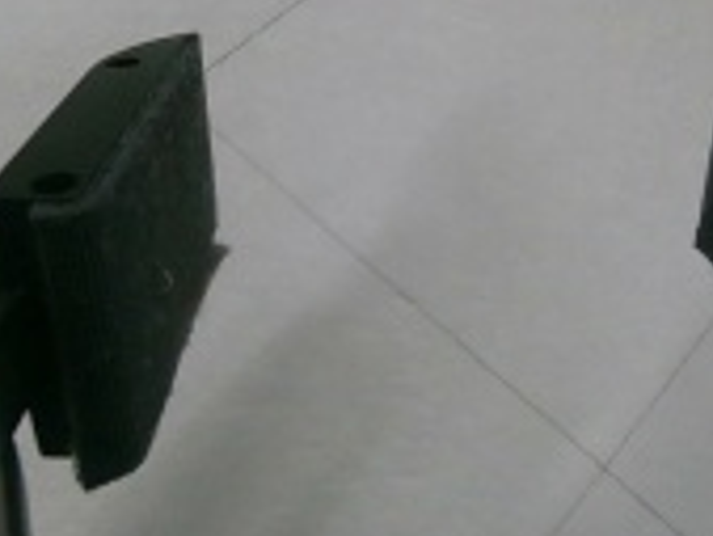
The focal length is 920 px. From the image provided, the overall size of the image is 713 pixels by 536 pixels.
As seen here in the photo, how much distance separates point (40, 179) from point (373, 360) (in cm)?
7.0

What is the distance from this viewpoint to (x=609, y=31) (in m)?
0.169

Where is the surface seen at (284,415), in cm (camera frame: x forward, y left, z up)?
(13.5, 1.0, -2.1)

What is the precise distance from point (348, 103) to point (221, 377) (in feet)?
0.174

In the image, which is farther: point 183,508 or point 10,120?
point 10,120

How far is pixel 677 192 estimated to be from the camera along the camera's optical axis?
15.5 centimetres

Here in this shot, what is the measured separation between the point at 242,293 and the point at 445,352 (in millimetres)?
32

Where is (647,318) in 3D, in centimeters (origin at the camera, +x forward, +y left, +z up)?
(14.4, -4.6, -0.8)

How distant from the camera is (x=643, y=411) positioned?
0.452ft

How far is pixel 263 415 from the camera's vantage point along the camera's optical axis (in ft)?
0.444

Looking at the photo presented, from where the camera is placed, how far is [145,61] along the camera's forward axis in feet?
0.330

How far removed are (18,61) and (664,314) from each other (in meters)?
0.116

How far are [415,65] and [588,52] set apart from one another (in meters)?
0.033

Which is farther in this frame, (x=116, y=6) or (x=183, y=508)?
(x=116, y=6)

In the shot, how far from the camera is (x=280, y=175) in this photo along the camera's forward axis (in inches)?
6.00

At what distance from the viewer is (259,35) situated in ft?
0.539

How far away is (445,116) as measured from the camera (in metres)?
0.158

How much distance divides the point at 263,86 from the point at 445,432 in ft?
0.221

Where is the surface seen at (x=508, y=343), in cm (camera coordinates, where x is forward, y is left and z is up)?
(14.1, -2.3, -1.2)

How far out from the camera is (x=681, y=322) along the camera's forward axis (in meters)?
0.144
